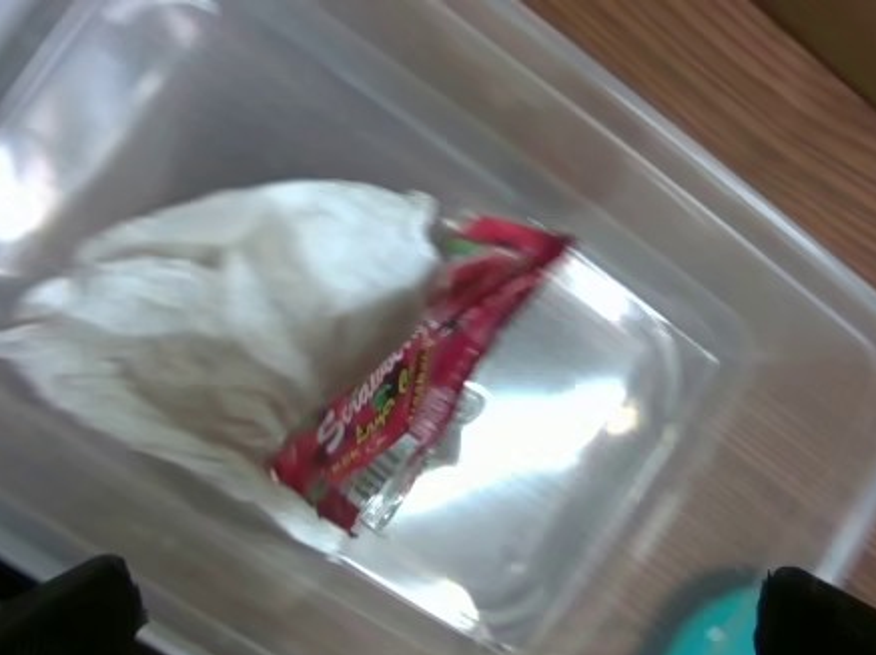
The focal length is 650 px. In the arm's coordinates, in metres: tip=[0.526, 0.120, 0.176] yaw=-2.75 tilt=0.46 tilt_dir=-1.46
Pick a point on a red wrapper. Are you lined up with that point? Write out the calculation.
Red wrapper: at (351, 461)
Spot straight below the gripper: (391, 449)
Error right in the image ≈ -0.015 m
Error up in the image ≈ -0.004 m
Image right, in the arm's axes = (cos(yaw), sin(yaw)) = (cos(-2.75), sin(-2.75)) = (-0.924, -0.382)
Image up, in the arm's axes = (-sin(yaw), cos(yaw)) = (0.382, -0.924)
Move = error right · image right + error up · image up = -0.015 · (-0.924, -0.382) + (-0.004) · (0.382, -0.924) = (0.012, 0.009) m
New position = tip + move = (0.526, 0.120) + (0.012, 0.009) = (0.538, 0.129) m
Distance to move = √(0.012² + 0.009²) = 0.015 m
Lined up (within 0.02 m)? 0.015 < 0.02, so yes
